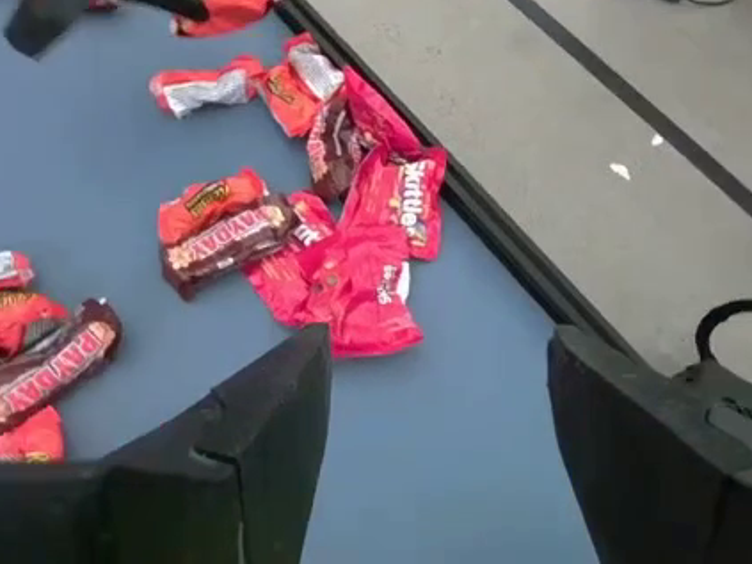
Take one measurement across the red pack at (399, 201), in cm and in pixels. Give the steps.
True span ≈ 6.5 cm
Endpoints: (347, 197), (439, 204)
Span in the image = √((439 − 347)² + (204 − 197)²) = 92 px
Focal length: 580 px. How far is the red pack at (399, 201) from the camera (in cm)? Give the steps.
Distance from the camera = focal length × true span ÷ span in the image = 580 × 6.5 ÷ 92 = 41.0 cm
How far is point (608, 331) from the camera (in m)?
0.370
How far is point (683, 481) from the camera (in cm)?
6.6
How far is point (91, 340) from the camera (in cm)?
32.8
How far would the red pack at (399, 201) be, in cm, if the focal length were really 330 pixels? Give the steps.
Distance from the camera = focal length × true span ÷ span in the image = 330 × 6.5 ÷ 92 = 23.3 cm
